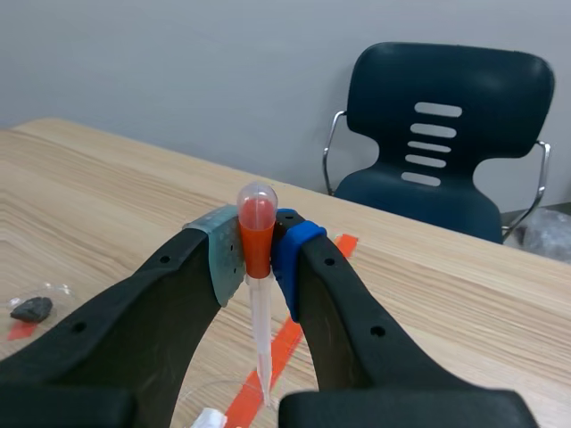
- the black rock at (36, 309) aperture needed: 19 mm
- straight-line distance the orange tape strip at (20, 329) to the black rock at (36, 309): 24 mm
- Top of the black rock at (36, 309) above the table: 22 mm
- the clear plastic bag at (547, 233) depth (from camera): 1335 mm
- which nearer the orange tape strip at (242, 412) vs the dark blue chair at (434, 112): the orange tape strip
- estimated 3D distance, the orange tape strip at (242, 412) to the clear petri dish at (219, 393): 24 mm
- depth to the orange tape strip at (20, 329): 305 mm
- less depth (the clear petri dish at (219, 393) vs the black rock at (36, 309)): the clear petri dish
